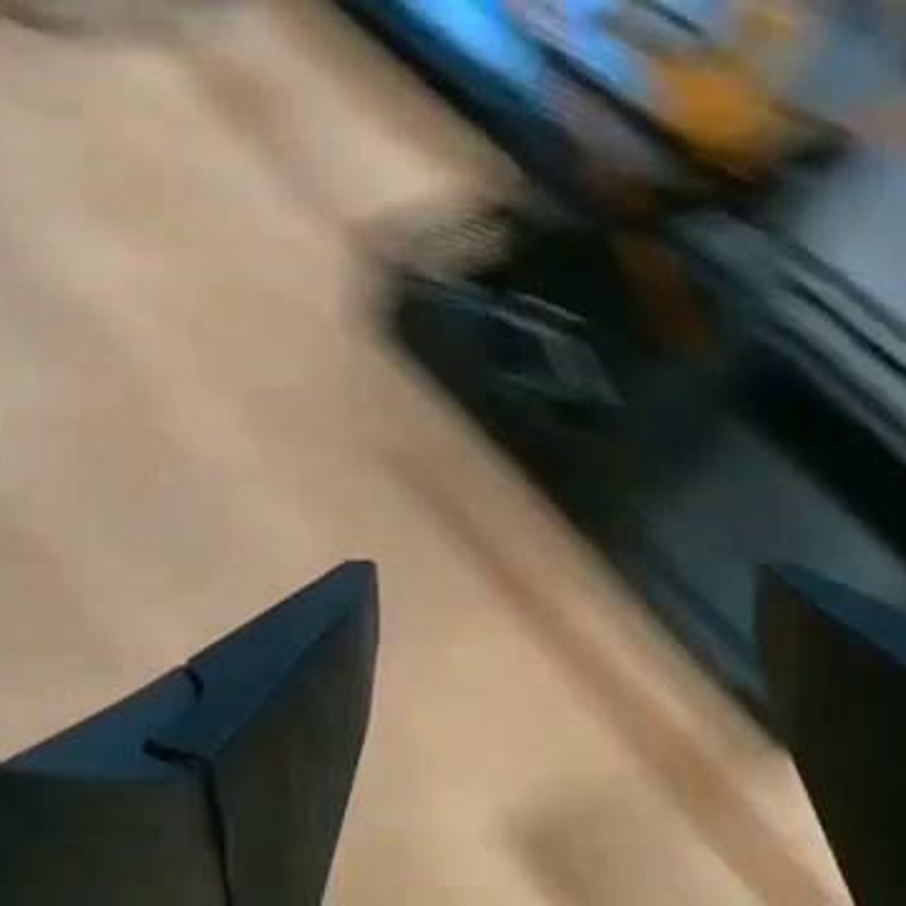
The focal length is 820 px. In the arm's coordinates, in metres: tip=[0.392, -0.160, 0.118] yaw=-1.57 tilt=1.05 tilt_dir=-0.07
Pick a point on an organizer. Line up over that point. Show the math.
Organizer: pixel (537, 353)
Where the gripper would land: (480, 834)
Error right in the image ≈ 0.015 m
Error up in the image ≈ 0.160 m
Image right, in the arm's axes = (cos(yaw), sin(yaw)) = (cos(-1.57), sin(-1.57)) = (0.001, -1.000)
Image up, in the arm's axes = (-sin(yaw), cos(yaw)) = (1.000, 0.001)
Move = error right × image right + error up × image up = 0.015 × (0.001, -1.000) + 0.160 × (1.000, 0.001) = (0.160, -0.015) m
New position = tip + move = (0.392, -0.160) + (0.160, -0.015) = (0.552, -0.175) m
Length of the move = √(0.160² + (-0.015)²) = 0.161 m
Lined up before moving (within 0.02 m)? 0.161 ≥ 0.02, so no
